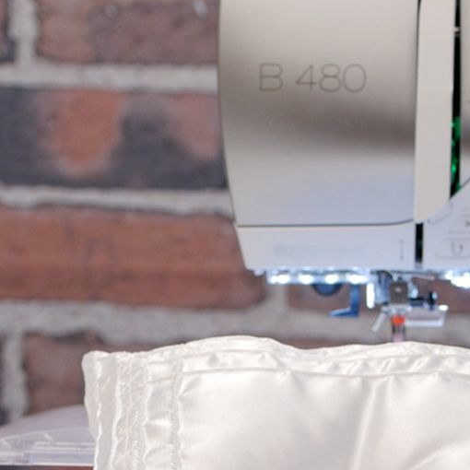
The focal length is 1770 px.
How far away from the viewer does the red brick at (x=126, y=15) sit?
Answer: 44.6 inches
